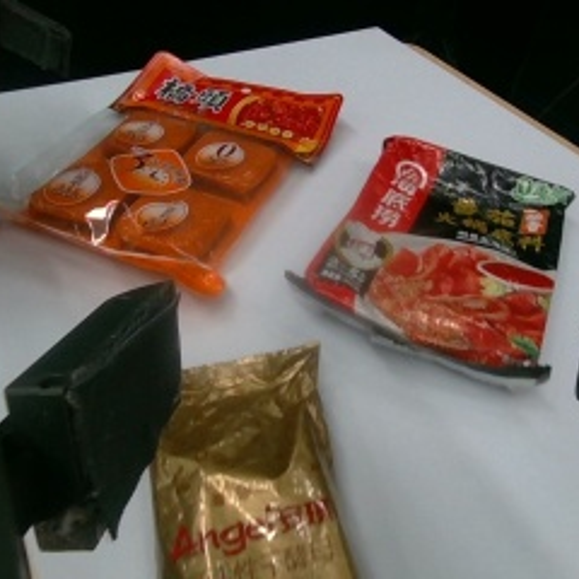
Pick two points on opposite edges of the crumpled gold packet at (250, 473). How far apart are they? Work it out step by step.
True size: about 7.7 cm
Edge pixels: (152, 490), (331, 461)
Size in pixels = sqrt((331 - 152)^2 + (490 - 461)^2) = 181 px
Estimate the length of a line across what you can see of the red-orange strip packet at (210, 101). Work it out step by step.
True size: about 18.6 cm
Edge pixels: (131, 83), (331, 130)
Size in pixels = sqrt((331 - 131)^2 + (130 - 83)^2) = 205 px
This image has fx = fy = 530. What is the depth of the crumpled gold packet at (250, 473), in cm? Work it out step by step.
Depth = focal length * true size / size in pixels = 530 * 7.7 / 181 = 22.5 cm
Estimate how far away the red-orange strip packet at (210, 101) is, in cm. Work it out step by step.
Depth = focal length * true size / size in pixels = 530 * 18.6 / 205 = 48.1 cm
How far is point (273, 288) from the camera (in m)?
0.335
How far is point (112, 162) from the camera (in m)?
0.366
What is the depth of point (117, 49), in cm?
107.0
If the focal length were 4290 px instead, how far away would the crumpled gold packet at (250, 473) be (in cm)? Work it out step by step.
Depth = focal length * true size / size in pixels = 4290 * 7.7 / 181 = 182.5 cm
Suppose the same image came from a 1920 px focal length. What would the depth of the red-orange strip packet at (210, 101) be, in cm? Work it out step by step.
Depth = focal length * true size / size in pixels = 1920 * 18.6 / 205 = 174.2 cm
